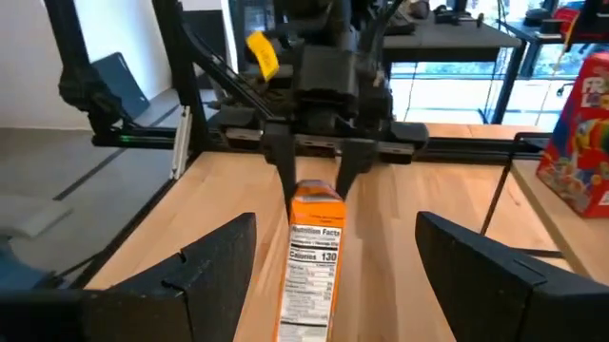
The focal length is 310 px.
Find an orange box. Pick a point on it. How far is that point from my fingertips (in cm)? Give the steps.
Where the fingertips would meet: at (339, 224), depth ≈ 10.9 cm
Orange box: at (314, 259), depth ≈ 21.5 cm
Ahead = object depth - fingertip depth = 21.5 - 10.9 = 10.6 cm
Right of the fingertips ≈ -0.7 cm
Down from the fingertips ≈ 4.3 cm
Straight-line distance = √(ahead² + right² + down²) = √(10.6² + (-0.7)² + 4.3²) = 11.5 cm
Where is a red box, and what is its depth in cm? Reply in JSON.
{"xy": [574, 165], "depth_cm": 27.8}
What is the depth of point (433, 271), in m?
0.093
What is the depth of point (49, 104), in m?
2.859
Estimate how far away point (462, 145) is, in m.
0.646
